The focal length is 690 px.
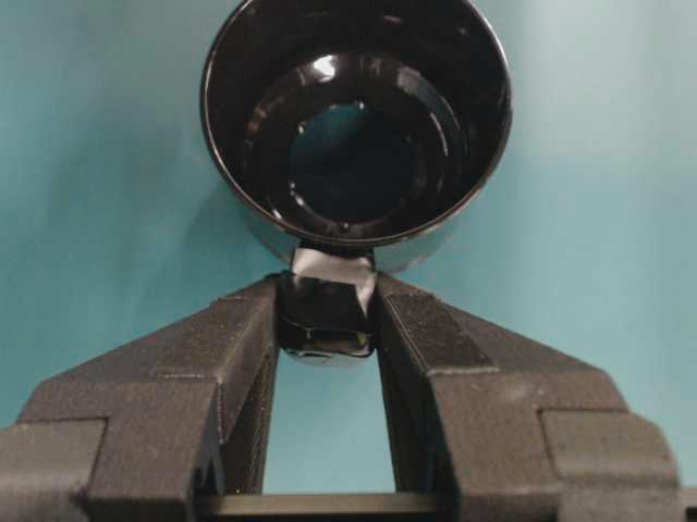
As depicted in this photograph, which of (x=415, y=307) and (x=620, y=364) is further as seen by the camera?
(x=620, y=364)

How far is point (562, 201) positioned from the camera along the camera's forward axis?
22.6 cm

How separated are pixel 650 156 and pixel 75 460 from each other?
0.213m

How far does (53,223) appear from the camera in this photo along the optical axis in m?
0.218

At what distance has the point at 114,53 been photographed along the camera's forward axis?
0.233 meters

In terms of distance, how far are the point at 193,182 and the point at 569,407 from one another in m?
0.163

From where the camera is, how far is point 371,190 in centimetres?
19.6

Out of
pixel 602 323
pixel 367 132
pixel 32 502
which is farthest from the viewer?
pixel 602 323

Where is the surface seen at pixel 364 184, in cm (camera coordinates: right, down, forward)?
(0.8, -2.1, 19.6)

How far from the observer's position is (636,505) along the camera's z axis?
0.069 m

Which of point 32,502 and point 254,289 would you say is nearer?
point 32,502

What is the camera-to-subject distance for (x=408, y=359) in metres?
0.108

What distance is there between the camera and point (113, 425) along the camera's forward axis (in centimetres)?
8.0

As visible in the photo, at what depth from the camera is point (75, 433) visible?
78mm

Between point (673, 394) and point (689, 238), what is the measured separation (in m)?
0.051

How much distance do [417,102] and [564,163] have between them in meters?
0.066

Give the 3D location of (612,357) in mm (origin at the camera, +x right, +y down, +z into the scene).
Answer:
(86, 31, 214)

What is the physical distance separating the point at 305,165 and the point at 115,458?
0.427 feet

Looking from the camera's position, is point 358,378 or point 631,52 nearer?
point 358,378

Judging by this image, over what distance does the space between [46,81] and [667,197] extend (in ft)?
0.686

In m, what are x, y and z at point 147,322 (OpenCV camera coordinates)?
(-0.058, 0.020, 0.212)

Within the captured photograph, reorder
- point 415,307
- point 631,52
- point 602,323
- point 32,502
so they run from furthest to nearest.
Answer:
point 631,52 → point 602,323 → point 415,307 → point 32,502

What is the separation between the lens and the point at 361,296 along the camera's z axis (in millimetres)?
136
